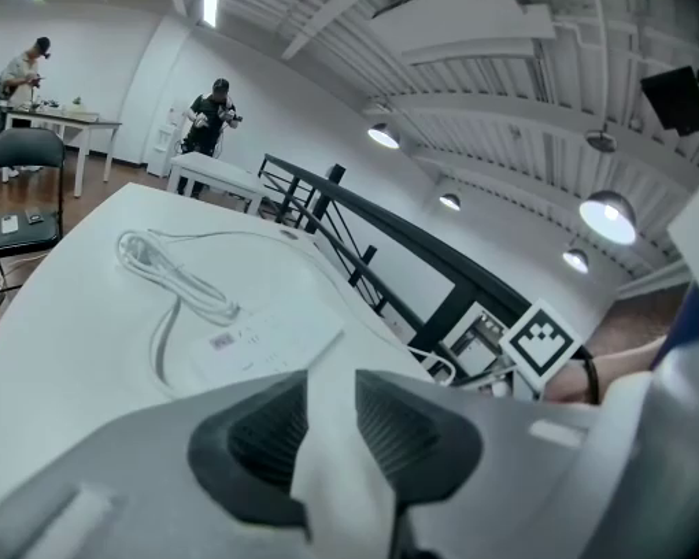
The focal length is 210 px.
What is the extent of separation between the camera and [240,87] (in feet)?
6.908

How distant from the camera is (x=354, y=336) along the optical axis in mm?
372

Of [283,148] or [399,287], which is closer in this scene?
[283,148]

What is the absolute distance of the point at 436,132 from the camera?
3.209 metres

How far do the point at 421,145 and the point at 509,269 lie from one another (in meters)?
3.239

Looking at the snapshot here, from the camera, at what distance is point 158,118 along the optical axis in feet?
5.544

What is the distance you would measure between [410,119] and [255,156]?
2.872 meters

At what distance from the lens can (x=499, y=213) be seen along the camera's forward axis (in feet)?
13.128

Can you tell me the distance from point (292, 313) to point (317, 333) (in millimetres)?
46

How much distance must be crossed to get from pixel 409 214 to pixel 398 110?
2.716 metres

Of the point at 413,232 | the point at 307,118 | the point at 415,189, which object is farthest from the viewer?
the point at 415,189

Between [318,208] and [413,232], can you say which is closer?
[413,232]

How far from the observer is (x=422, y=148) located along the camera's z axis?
13.341 ft

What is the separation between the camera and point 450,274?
53.2 cm

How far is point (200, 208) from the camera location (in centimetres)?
45.5

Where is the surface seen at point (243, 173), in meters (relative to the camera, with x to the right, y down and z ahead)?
(-0.799, -0.822, 1.334)

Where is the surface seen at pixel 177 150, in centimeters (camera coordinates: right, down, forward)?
(-260.3, -201.8, 217.7)

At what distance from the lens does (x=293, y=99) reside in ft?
8.500

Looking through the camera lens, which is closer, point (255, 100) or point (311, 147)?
point (255, 100)

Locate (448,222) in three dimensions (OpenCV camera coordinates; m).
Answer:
(2.425, -1.345, 4.746)

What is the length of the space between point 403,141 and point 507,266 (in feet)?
11.159

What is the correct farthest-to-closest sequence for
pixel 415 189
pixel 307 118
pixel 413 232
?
pixel 415 189
pixel 307 118
pixel 413 232

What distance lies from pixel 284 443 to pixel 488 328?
16.302 ft
